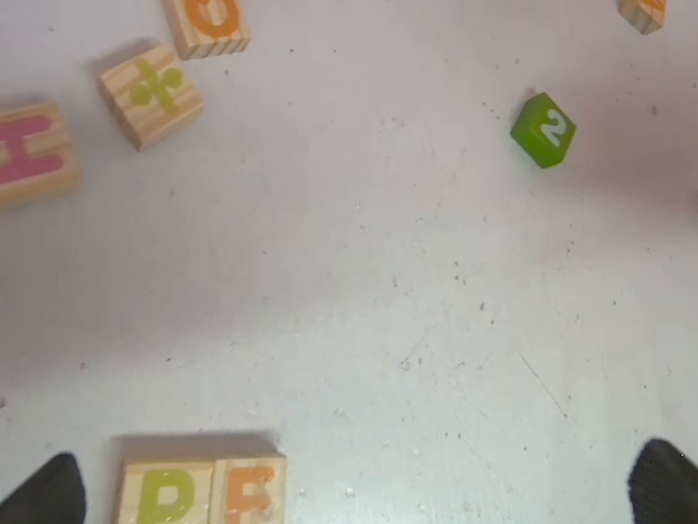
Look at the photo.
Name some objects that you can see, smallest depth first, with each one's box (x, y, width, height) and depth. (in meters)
- wooden letter block: [99, 45, 104, 106]; 0.206 m
- green number block: [511, 93, 65, 75]; 0.301 m

